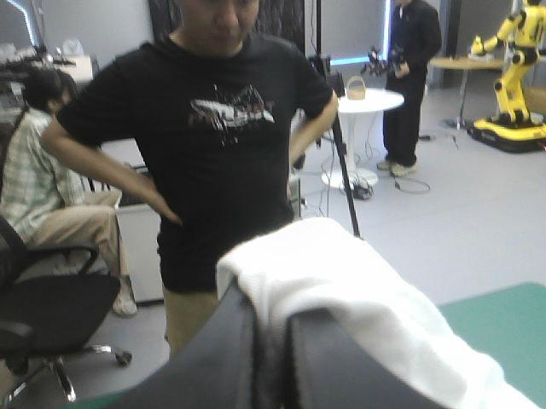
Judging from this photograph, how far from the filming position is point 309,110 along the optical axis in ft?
3.27

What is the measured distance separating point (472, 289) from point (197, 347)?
2.41m

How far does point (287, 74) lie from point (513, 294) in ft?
2.25

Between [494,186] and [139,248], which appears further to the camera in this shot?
[494,186]

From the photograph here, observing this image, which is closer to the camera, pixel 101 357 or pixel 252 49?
pixel 252 49

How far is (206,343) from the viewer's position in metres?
0.08

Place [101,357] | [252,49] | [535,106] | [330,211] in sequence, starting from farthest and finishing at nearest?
1. [535,106]
2. [330,211]
3. [101,357]
4. [252,49]

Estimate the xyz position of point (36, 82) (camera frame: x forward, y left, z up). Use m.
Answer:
(1.923, 1.052, 0.458)

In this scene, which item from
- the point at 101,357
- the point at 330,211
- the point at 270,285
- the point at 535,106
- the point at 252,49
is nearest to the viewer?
the point at 270,285

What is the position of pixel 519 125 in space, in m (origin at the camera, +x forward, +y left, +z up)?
(4.036, -2.369, 0.549)

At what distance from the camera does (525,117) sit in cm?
400.3

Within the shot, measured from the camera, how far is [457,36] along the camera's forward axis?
16.849 ft

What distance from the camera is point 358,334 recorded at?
95 mm

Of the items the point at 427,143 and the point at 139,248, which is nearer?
the point at 139,248

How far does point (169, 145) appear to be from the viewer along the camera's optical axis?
2.688 ft

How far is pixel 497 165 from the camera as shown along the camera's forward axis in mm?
3634

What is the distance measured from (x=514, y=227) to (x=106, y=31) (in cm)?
441.8

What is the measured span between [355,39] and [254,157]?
15.144ft

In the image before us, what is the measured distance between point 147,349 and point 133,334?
0.14 meters

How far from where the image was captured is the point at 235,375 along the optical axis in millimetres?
67

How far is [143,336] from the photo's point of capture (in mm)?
2110

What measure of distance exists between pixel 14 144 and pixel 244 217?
1.38 m

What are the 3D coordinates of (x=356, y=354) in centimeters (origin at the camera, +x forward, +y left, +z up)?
(7.4, -1.5, -3.0)
